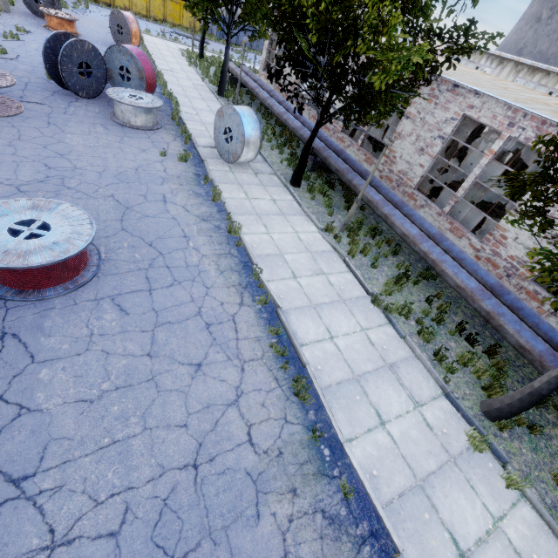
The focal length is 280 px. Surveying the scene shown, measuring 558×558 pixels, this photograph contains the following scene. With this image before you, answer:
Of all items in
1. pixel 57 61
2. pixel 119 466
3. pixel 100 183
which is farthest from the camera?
pixel 57 61

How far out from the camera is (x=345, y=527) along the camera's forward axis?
4125 mm

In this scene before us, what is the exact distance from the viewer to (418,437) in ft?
17.9

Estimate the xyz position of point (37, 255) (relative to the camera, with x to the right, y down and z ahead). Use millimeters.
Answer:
(-4217, -418, 4863)

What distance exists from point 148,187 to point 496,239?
12.0 m

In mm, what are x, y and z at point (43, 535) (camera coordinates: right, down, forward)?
(-2754, 2998, 3258)

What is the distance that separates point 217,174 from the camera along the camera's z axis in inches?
421

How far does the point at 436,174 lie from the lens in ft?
47.8

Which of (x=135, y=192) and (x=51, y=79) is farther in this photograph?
(x=51, y=79)

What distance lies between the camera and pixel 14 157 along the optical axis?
26.2ft

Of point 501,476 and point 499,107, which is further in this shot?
point 499,107

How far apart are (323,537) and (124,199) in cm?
886

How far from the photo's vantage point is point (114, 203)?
25.6ft

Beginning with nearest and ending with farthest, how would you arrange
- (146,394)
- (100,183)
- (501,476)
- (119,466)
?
(119,466), (146,394), (501,476), (100,183)

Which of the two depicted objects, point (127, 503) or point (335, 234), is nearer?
point (127, 503)

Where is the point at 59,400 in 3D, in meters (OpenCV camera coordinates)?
(-3.32, 1.84, 4.22)

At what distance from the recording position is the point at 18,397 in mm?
4109

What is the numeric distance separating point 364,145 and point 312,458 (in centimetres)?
1633

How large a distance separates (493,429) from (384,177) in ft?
37.3

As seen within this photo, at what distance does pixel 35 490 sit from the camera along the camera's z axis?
3496mm

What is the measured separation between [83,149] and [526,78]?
36.5 metres

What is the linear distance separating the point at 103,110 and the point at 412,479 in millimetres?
16075

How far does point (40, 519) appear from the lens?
334 cm
